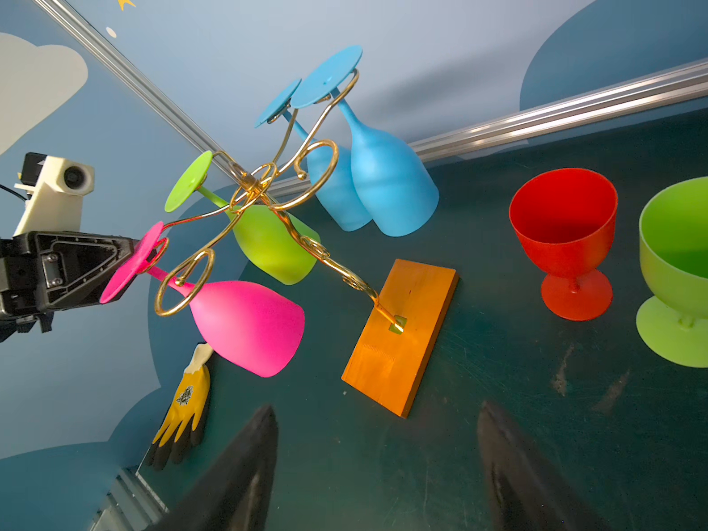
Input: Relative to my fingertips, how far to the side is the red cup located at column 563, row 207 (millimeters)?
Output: right 201 mm
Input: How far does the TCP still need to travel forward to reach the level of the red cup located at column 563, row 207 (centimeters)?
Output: 24.1 cm
